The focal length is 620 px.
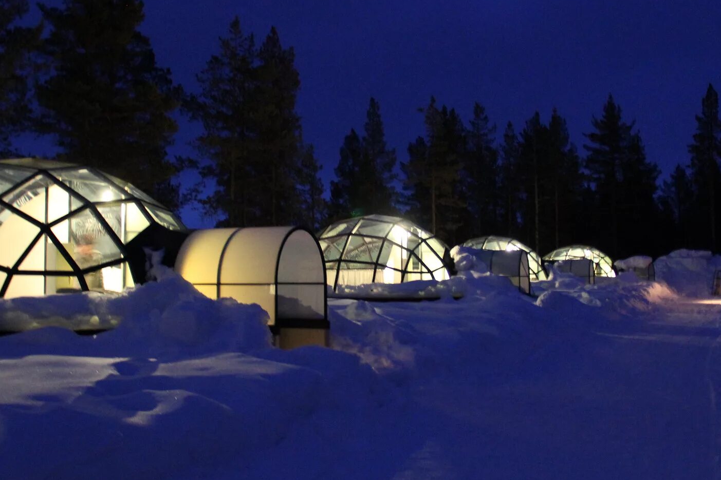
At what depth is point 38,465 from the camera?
3.72 m

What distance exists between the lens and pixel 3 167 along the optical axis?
40.1 ft

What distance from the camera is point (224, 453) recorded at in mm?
4851

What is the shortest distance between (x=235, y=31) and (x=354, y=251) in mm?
15729

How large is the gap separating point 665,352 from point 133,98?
65.9ft

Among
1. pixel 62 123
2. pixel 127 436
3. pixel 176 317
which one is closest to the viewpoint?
pixel 127 436

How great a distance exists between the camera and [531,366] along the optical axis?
35.3 feet

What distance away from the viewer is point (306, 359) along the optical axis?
749cm

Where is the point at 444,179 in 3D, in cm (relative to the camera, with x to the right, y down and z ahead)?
(626, -449, 4616)

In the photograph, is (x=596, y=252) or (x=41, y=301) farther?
(x=596, y=252)

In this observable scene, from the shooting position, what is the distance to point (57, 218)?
1156cm

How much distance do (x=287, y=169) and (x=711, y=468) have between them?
32.7 m

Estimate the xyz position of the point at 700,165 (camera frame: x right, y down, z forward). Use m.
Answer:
(33.89, -7.48, 60.97)

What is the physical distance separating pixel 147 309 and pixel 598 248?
204 feet

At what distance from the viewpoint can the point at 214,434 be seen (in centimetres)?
488

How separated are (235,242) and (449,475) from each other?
7610 mm

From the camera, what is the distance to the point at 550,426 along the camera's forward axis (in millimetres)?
6513

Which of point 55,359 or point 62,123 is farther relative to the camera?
point 62,123

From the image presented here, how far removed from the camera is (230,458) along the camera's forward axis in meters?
4.86

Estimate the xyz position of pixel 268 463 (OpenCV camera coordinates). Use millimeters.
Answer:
(-712, 1737, 4910)

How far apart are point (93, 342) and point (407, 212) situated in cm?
5014

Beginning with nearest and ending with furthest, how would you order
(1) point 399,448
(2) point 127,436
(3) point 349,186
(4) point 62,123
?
(2) point 127,436 → (1) point 399,448 → (4) point 62,123 → (3) point 349,186

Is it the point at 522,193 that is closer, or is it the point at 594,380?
the point at 594,380
